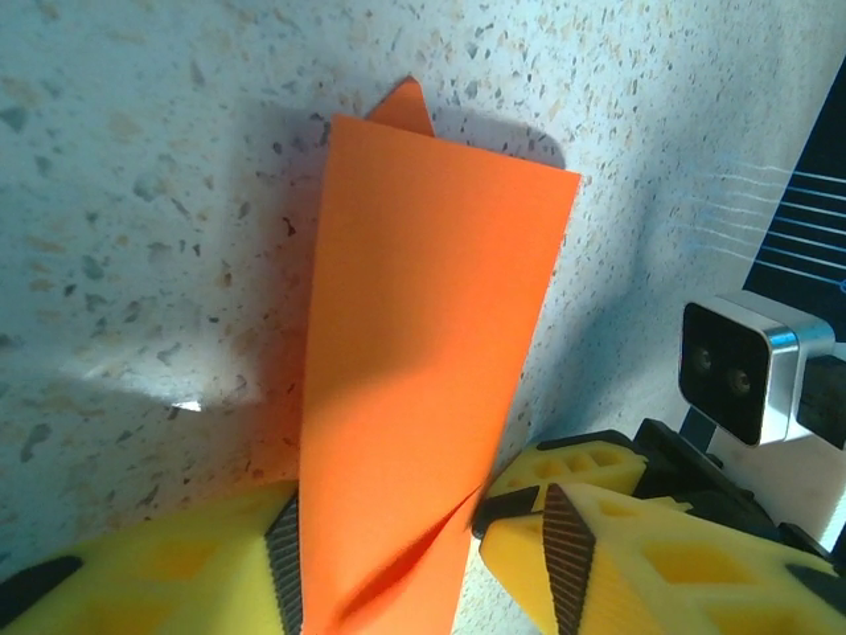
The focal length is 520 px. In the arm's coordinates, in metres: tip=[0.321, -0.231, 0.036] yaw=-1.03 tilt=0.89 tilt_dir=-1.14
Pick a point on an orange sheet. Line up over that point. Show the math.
Orange sheet: pixel (439, 237)
Going straight down, the gripper lands at: (355, 454)
Gap right in the picture ≈ 0.026 m
Gap up in the picture ≈ 0.039 m
Picture right, in the arm's axes = (cos(yaw), sin(yaw)) = (cos(-1.03), sin(-1.03)) = (0.515, -0.857)
Picture up, in the arm's axes = (-sin(yaw), cos(yaw)) = (0.857, 0.515)
Move = gap right × picture right + gap up × picture up = 0.026 × (0.515, -0.857) + 0.039 × (0.857, 0.515) = (0.047, -0.002) m
Target = tip + move = (0.321, -0.231) + (0.047, -0.002) = (0.368, -0.233) m
Distance to move = √(0.047² + (-0.002)²) = 0.047 m
Lined up to begin with (within 0.02 m)? 0.047 ≥ 0.02, so no
